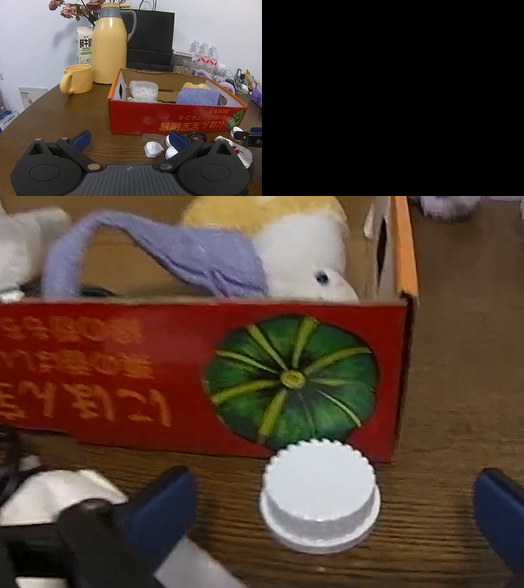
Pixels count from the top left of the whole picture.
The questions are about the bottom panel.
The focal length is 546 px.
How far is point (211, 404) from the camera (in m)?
0.187
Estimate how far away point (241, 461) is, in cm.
20.3
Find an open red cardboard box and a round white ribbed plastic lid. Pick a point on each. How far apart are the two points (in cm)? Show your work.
Open red cardboard box: pixel (103, 361), depth ≈ 17.8 cm
Round white ribbed plastic lid: pixel (321, 500), depth ≈ 16.7 cm
Difference in the image plane ≈ 8.8 cm
Depth difference = 17.8 − 16.7 = 1.1 cm
Distance = √(difference in the image plane² + depth difference²) = √(8.8² + 1.1²) = 8.9 cm
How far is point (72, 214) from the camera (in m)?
0.383
